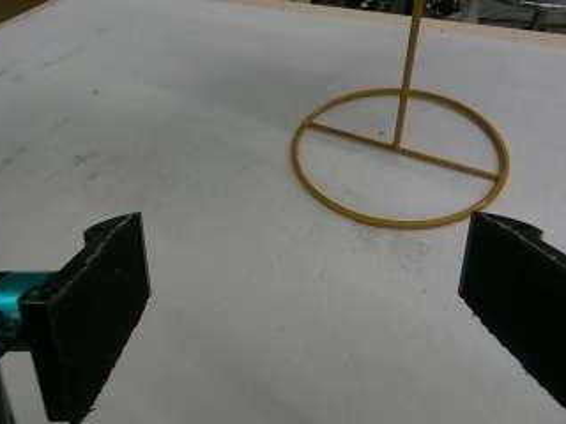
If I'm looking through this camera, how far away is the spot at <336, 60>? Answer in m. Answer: 0.399 m.
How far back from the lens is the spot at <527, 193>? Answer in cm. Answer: 26.2 cm.
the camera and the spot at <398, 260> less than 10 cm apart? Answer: No.
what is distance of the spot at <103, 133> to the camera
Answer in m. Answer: 0.351 m.
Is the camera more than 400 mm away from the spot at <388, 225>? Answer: No.
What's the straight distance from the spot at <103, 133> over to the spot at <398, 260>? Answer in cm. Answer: 28.4 cm.
